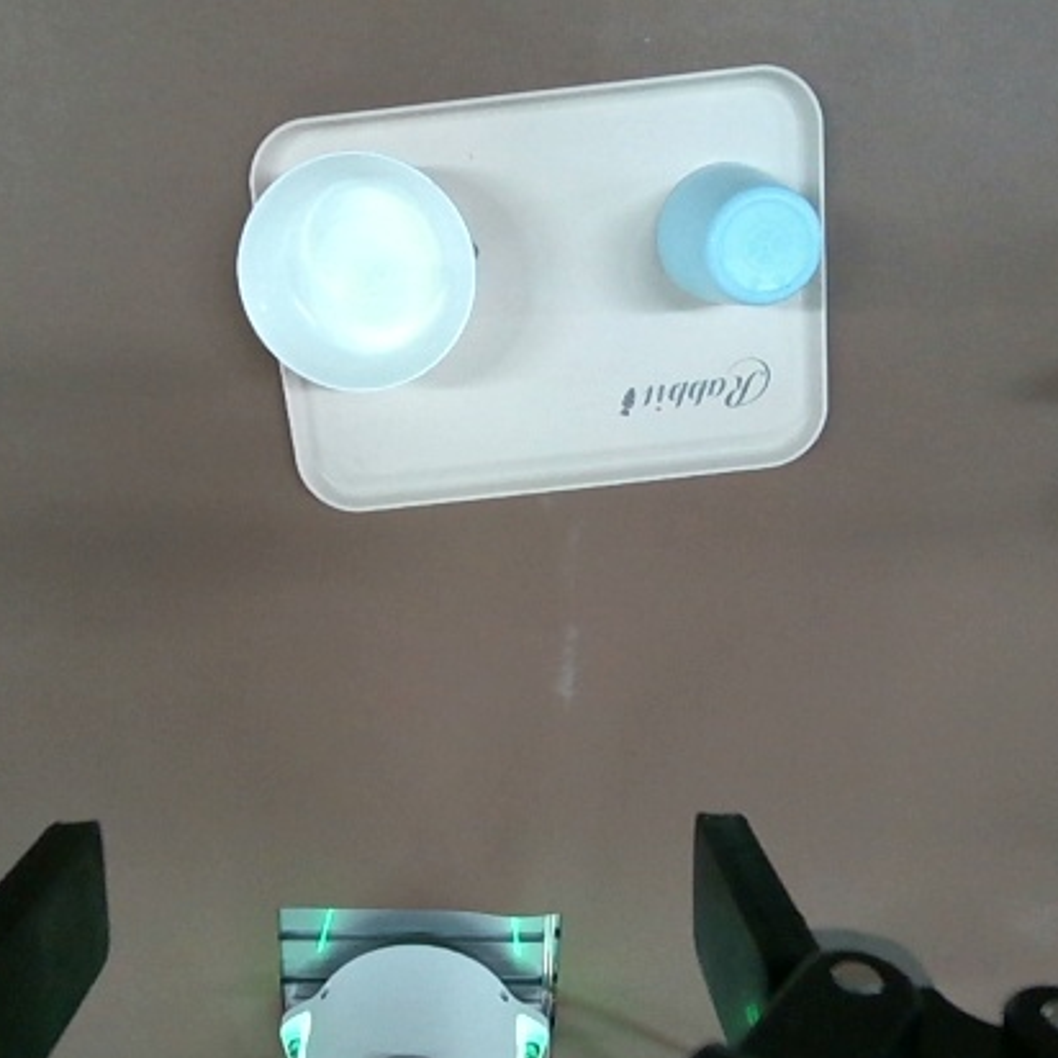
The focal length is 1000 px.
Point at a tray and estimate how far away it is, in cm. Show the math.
Pixel: (589, 373)
Endpoints: (529, 92), (574, 485)
Span in the image = sqrt((574 - 529)^2 + (485 - 92)^2) = 396 px
True span: about 22.1 cm
Distance = focal length * true span / span in the image = 1000 * 22.1 / 396 = 55.8 cm
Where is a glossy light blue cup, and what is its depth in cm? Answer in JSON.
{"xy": [743, 242], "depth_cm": 46.6}
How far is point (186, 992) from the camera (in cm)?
69.8
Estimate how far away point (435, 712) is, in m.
0.63
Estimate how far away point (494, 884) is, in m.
0.67
